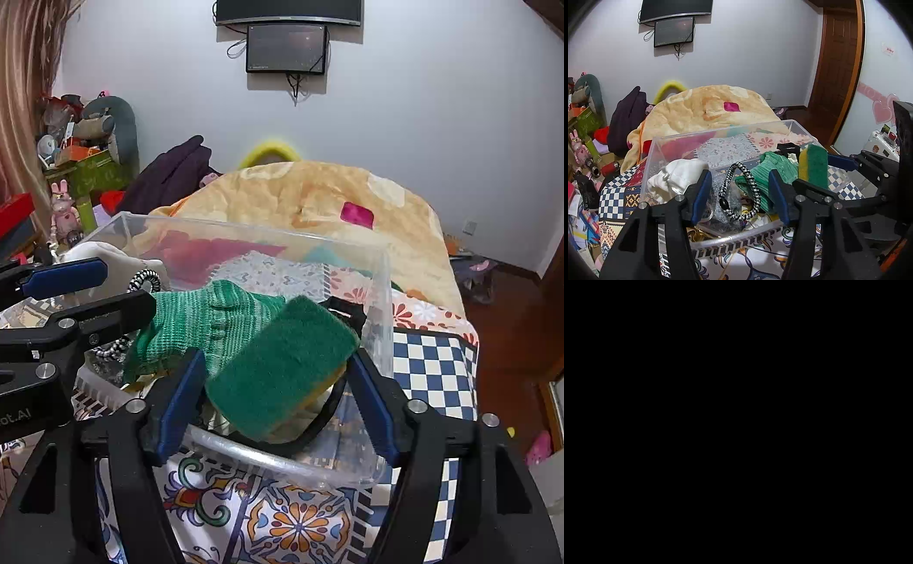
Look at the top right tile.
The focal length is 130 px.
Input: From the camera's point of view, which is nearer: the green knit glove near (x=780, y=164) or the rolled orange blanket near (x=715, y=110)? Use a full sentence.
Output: When the green knit glove near (x=780, y=164) and the rolled orange blanket near (x=715, y=110) are compared by distance to the camera, the closer is the green knit glove.
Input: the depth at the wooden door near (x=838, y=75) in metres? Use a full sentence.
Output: The wooden door near (x=838, y=75) lies at roughly 1.392 m from the camera.
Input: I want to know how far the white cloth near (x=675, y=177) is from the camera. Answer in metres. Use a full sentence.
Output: In camera coordinates, the white cloth near (x=675, y=177) has a depth of 0.105 m.
